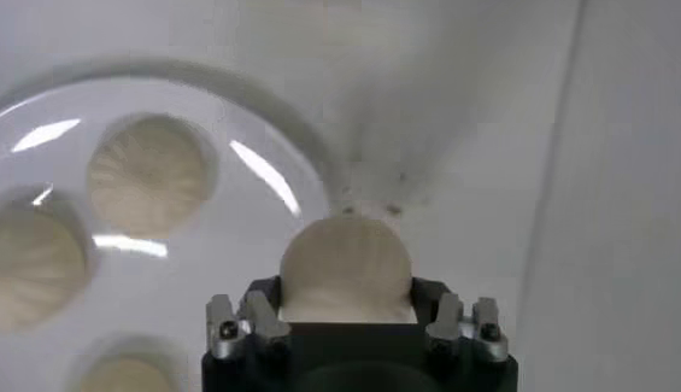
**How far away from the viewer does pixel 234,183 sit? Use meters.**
0.353 meters or so.

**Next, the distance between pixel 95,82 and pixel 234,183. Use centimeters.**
About 14.2 centimeters apart.

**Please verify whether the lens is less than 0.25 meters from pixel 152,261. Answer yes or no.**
no

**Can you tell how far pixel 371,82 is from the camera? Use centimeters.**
Maybe 39.3 centimeters.

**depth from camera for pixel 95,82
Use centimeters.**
32.1 centimeters or so.

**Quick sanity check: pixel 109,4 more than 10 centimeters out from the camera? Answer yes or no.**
yes

